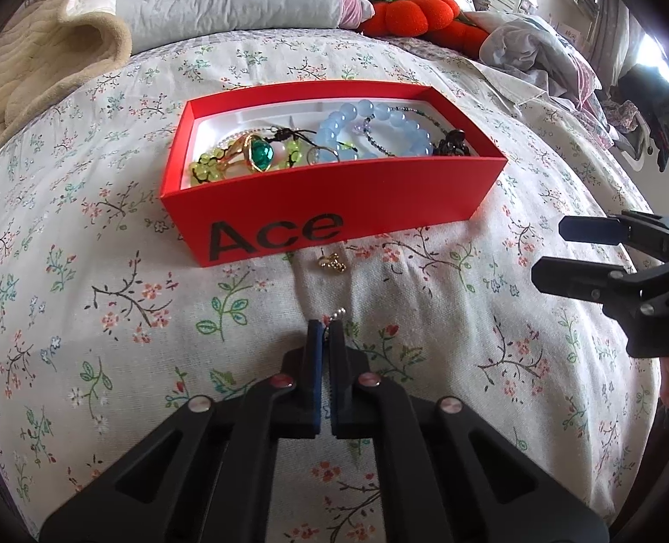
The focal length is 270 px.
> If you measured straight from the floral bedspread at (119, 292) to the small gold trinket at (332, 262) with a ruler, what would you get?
About 12 centimetres.
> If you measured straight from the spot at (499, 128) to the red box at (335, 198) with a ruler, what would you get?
About 32 centimetres.
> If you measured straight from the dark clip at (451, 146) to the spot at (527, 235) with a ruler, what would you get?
About 11 centimetres.
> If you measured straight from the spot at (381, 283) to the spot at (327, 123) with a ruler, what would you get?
About 10 centimetres.
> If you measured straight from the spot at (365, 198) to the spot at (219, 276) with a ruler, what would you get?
About 8 centimetres.
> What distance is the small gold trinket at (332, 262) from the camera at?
About 14 centimetres.
